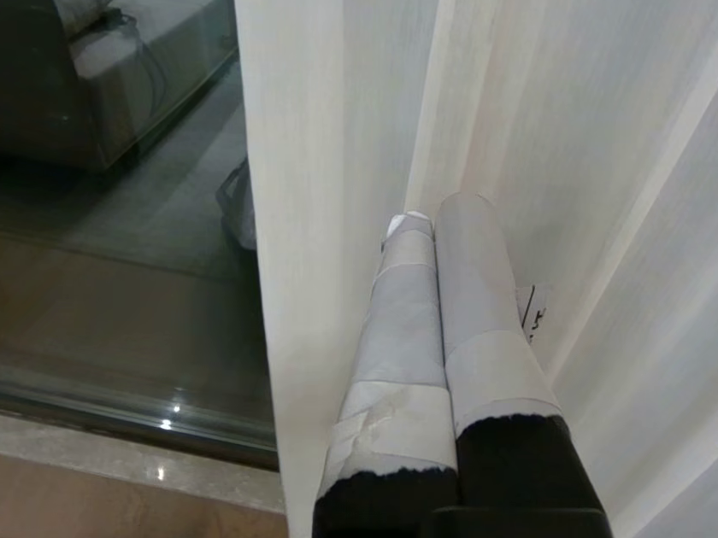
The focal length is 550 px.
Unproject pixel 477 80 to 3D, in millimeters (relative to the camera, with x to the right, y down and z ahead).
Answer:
(85, -136, 390)

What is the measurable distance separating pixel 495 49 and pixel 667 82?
118 millimetres

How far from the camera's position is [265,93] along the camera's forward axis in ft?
1.395

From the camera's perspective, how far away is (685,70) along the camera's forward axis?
13.74 inches

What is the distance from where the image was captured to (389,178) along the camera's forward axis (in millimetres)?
465

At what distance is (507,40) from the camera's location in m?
0.365

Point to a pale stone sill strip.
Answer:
(95, 455)

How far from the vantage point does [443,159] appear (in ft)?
1.448

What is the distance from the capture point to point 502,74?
383 millimetres

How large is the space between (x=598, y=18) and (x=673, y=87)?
0.238ft

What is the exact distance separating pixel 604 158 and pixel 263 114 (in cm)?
26.6

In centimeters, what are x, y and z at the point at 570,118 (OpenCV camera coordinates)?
(15.4, -11.0, 39.2)

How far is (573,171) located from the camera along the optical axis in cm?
42.0

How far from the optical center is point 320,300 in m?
0.587
